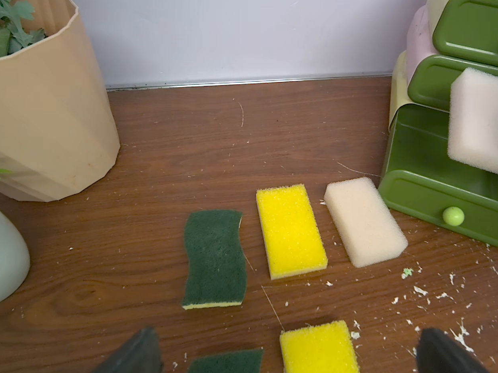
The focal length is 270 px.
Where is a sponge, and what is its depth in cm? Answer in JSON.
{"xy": [481, 122], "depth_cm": 30.5}
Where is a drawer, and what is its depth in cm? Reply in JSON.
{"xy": [459, 210], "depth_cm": 35.4}
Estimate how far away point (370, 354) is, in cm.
28.2
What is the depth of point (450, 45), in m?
0.361
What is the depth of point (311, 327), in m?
0.276
